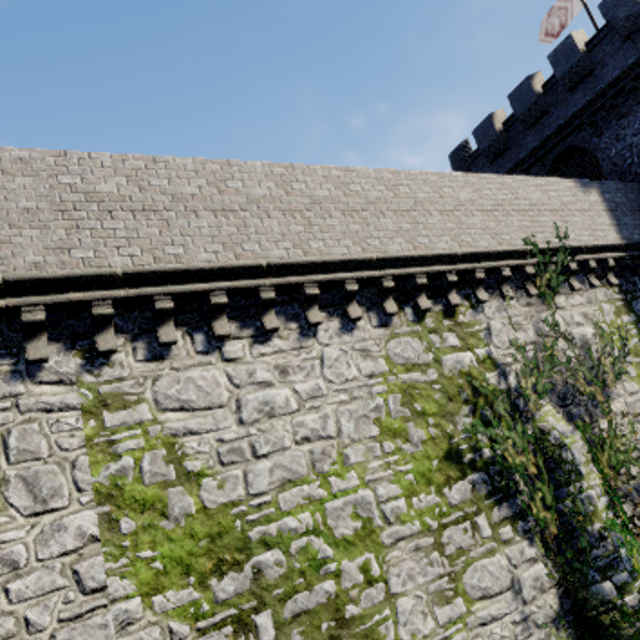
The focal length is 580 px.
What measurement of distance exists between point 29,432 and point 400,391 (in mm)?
6889

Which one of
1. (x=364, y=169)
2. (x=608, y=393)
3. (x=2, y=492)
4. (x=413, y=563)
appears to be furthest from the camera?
(x=608, y=393)

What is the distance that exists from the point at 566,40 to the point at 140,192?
60.9 ft

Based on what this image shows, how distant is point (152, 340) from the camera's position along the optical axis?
11.0 meters

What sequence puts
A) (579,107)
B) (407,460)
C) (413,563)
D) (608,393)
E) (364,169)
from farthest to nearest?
(579,107), (608,393), (364,169), (407,460), (413,563)

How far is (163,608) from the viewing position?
31.3 ft

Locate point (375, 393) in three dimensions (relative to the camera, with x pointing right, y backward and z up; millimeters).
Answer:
(1246, -12492, -1544)

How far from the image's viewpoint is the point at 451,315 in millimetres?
14267

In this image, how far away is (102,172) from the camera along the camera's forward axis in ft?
37.0

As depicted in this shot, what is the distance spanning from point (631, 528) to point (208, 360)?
10928 millimetres

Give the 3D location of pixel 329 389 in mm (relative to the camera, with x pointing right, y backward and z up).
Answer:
(274, -12083, -1399)

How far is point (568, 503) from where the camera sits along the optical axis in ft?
42.9

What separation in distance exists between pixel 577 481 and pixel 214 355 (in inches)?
349

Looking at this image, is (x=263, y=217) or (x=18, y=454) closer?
(x=18, y=454)

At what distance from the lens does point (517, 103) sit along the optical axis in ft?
77.9

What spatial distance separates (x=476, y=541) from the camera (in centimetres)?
1213

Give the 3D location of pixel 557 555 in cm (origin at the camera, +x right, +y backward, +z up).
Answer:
(535, -1262, -526)

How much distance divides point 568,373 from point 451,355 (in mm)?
4025

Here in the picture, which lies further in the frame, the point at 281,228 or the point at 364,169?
the point at 364,169

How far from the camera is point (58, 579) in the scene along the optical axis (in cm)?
917

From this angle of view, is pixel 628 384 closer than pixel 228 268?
No

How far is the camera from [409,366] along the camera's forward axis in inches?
517

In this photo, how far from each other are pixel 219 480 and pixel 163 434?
1232mm
